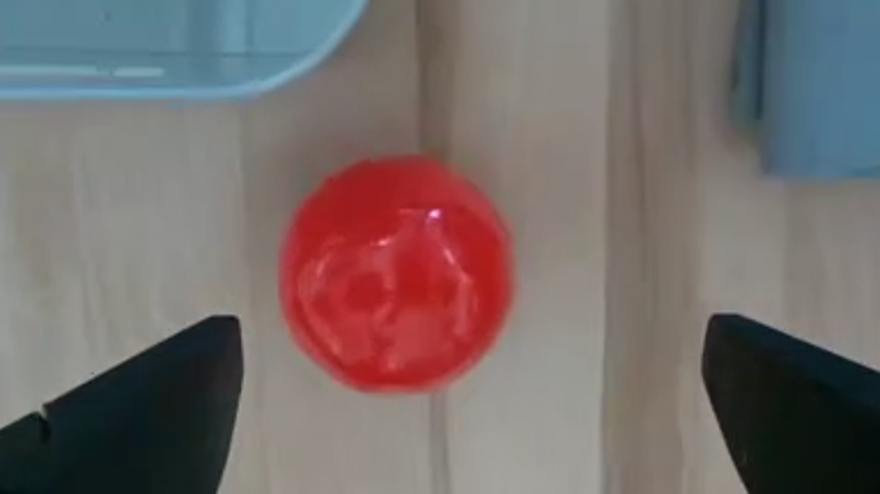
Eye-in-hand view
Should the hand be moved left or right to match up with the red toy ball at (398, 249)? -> left
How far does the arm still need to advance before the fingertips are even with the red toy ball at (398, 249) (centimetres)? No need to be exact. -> 5 cm
